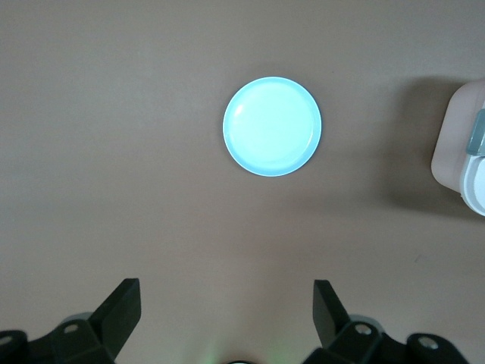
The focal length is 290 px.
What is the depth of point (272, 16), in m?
0.533
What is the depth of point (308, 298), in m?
0.647
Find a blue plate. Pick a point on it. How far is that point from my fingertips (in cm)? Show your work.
Where the fingertips would meet: pixel (226, 296), depth ~ 16.4 cm
Blue plate: pixel (271, 127), depth ~ 56.8 cm
Forward = object depth - fingertip depth = 56.8 - 16.4 = 40.4 cm
Right of the fingertips ~ 6.2 cm
Down from the fingertips ~ -17.5 cm
Total distance = sqrt(forward**2 + right**2 + down**2) = sqrt(40.4**2 + 6.2**2 + (-17.5)**2) = 44.5 cm
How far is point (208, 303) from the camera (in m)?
0.665
